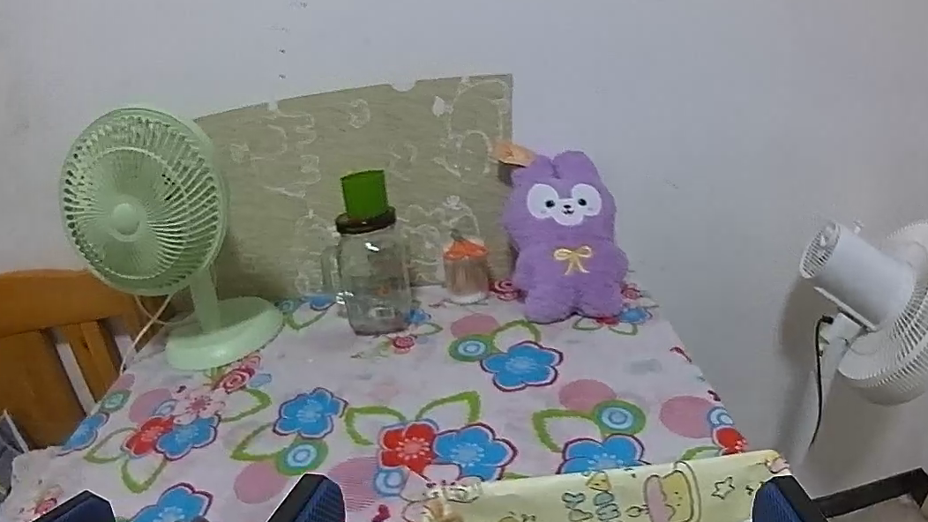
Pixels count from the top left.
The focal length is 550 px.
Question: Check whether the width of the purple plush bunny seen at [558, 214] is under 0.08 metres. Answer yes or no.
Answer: No.

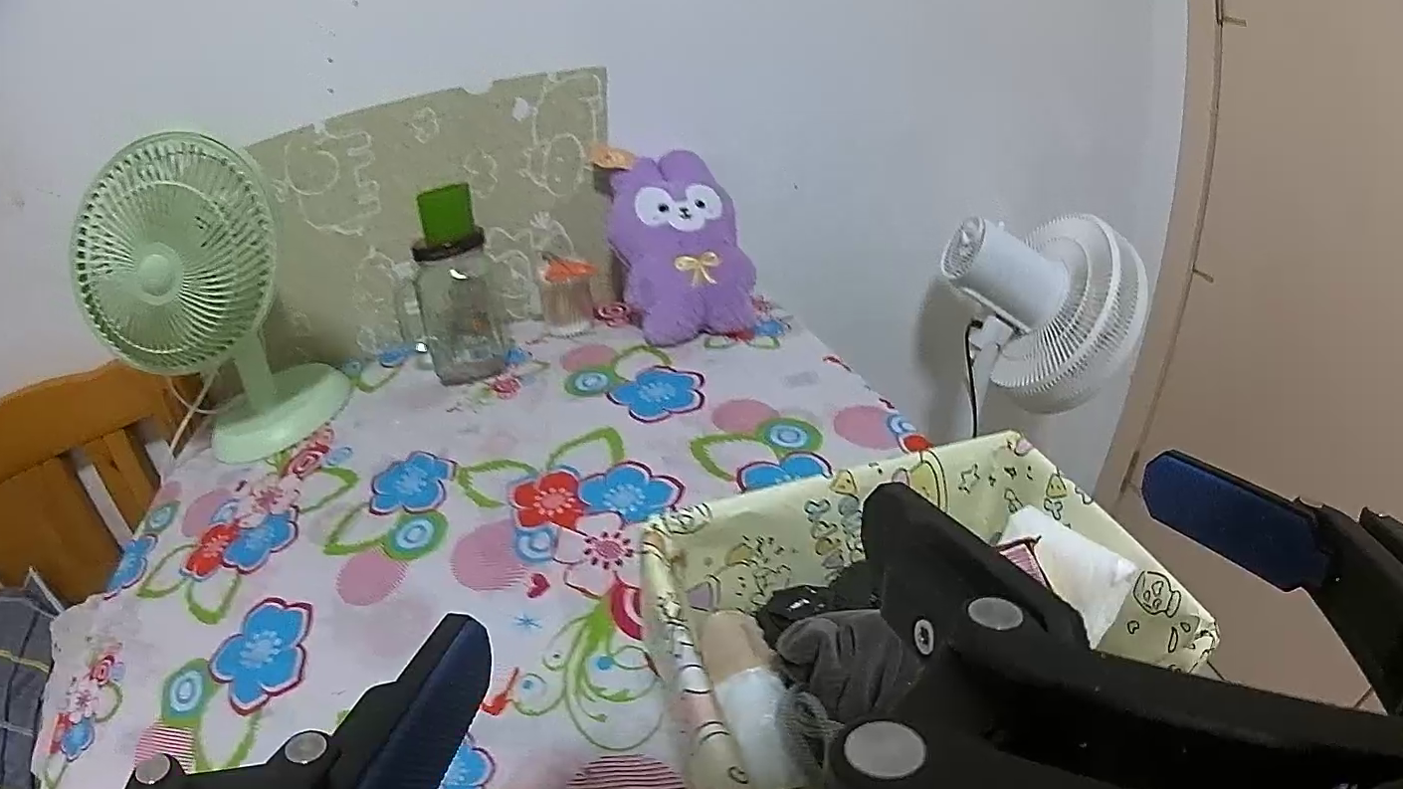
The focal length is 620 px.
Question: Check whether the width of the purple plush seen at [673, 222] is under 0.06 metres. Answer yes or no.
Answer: No.

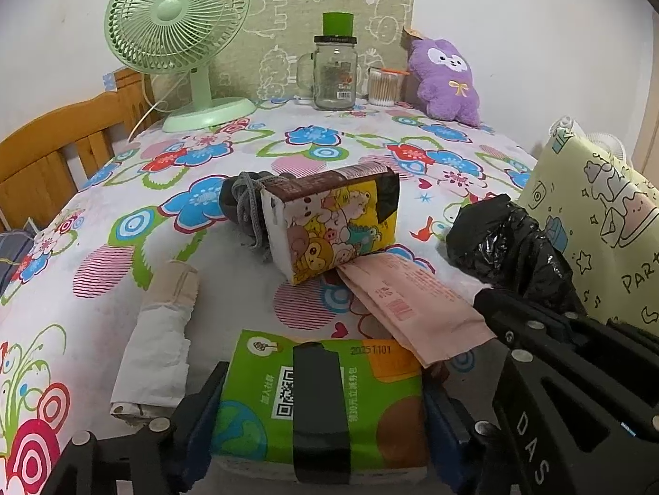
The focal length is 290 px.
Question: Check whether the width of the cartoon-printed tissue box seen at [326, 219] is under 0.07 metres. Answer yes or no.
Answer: Yes.

